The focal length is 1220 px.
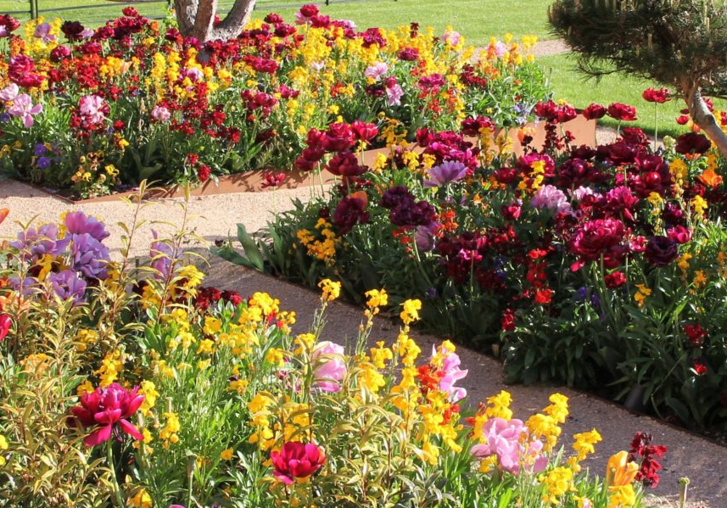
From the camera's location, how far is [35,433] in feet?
8.67

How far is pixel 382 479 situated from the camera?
259cm

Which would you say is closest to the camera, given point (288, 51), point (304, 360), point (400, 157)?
point (304, 360)

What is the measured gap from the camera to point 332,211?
575 centimetres

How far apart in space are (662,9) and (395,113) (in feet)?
11.3

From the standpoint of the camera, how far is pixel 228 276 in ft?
18.9

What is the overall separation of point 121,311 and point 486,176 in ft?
7.45

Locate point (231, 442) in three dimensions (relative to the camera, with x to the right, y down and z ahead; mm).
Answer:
(-336, 481, 3211)

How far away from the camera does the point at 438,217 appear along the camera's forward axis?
5.14 m

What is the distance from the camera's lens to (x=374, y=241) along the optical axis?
5.46 meters

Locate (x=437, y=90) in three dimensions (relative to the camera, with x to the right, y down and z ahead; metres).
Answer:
(0.48, -1.07, 7.97)

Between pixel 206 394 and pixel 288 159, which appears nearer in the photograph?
pixel 206 394

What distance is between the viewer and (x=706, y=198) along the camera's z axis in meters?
4.74

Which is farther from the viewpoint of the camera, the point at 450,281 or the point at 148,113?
the point at 148,113

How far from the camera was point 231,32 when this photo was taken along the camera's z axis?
10.6 m

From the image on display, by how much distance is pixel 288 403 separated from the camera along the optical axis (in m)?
2.97

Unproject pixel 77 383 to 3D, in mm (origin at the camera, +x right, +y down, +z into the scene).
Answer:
(-733, 331, 3252)

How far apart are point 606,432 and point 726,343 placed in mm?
502

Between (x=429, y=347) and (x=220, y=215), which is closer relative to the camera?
(x=429, y=347)

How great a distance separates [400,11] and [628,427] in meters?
14.2

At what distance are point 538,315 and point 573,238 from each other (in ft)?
1.04

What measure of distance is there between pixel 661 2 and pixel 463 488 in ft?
10.3

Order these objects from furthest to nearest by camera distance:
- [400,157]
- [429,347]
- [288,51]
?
[288,51], [400,157], [429,347]
